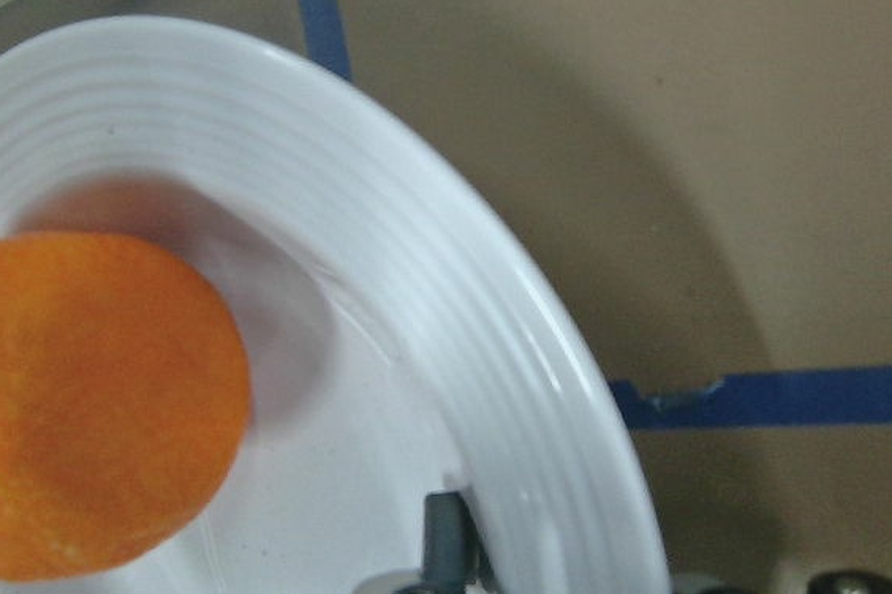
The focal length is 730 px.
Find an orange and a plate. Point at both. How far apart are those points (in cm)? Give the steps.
Orange: at (75, 400), depth ≈ 13.1 cm
Plate: at (454, 289), depth ≈ 11.6 cm
Gap across the image ≈ 7.1 cm
Depth gap = 13.1 − 11.6 = 1.5 cm
Distance = √(gap across the image² + depth gap²) = √(7.1² + 1.5²) = 7.3 cm
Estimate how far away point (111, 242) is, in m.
0.151
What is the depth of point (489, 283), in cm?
11.2
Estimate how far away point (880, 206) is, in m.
0.114
